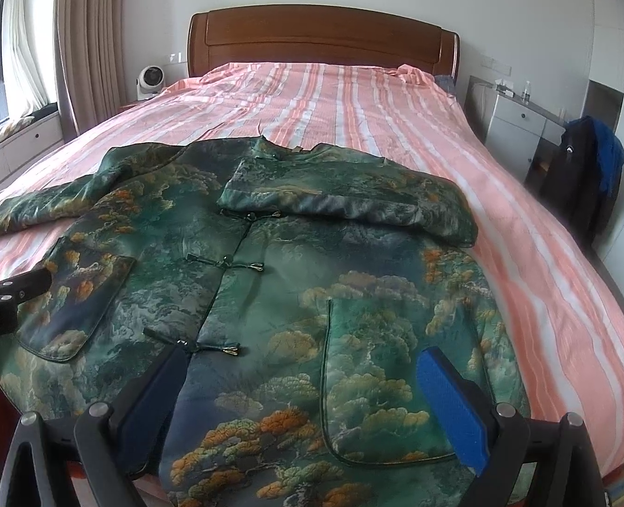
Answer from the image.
> Depth estimate for point (x=382, y=319), please. (Unit: meters) Reply in plain English.
Approximately 0.234 m.
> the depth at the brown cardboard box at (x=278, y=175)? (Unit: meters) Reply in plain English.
I don't see any brown cardboard box in this image.
> Can you see a brown wooden headboard?
Yes
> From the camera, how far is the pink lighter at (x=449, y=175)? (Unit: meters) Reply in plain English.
I don't see the pink lighter anywhere in the frame.
